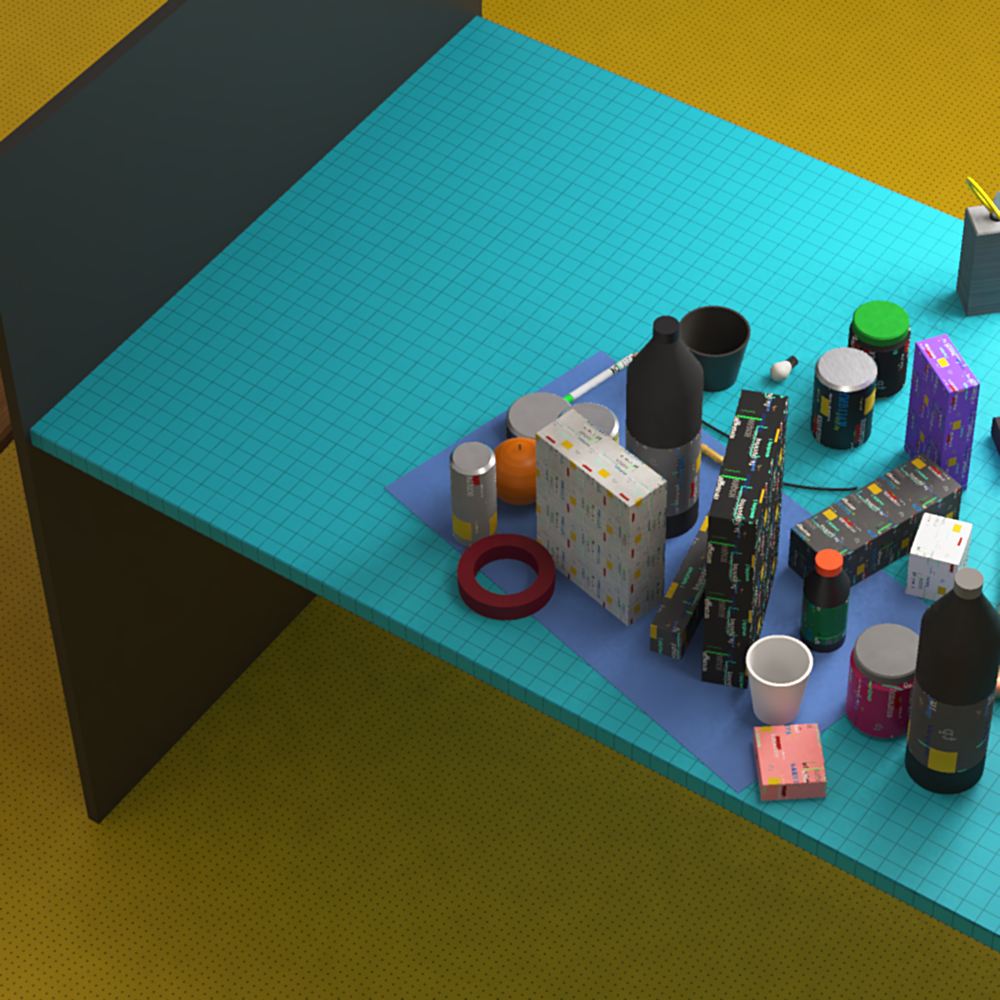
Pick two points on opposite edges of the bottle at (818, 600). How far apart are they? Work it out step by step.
Physical size ≈ 5.3 cm
Edges: (802, 599), (848, 603)
Apparent size = sqrt((848 - 802)^2 + (603 - 599)^2) = 46 px
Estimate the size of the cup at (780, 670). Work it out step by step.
Physical size ≈ 9.9 cm
Edges: (775, 635), (788, 722)
Apparent size = sqrt((788 - 775)^2 + (722 - 635)^2) = 88 px
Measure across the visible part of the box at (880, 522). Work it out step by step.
Physical size ≈ 21.5 cm
Edges: (796, 571), (954, 481)
Apparent size = sqrt((954 - 796)^2 + (571 - 481)^2) = 182 px
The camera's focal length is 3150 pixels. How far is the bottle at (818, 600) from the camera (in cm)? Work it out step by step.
Distance from the camera = focal length * physical size / apparent size = 3150 * 5.3 / 46 = 362.9 cm
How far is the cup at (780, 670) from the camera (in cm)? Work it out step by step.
Distance from the camera = focal length * physical size / apparent size = 3150 * 9.9 / 88 = 354.4 cm
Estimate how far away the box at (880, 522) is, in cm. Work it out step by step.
Distance from the camera = focal length * physical size / apparent size = 3150 * 21.5 / 182 = 372.1 cm
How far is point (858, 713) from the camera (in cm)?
349.6
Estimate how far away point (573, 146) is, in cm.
419.9
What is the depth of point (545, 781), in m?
4.482
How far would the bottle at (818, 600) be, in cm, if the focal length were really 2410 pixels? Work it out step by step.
Distance from the camera = focal length * physical size / apparent size = 2410 * 5.3 / 46 = 277.7 cm
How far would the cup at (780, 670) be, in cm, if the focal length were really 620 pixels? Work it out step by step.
Distance from the camera = focal length * physical size / apparent size = 620 * 9.9 / 88 = 69.8 cm
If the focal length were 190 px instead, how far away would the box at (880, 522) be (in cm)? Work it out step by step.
Distance from the camera = focal length * physical size / apparent size = 190 * 21.5 / 182 = 22.4 cm
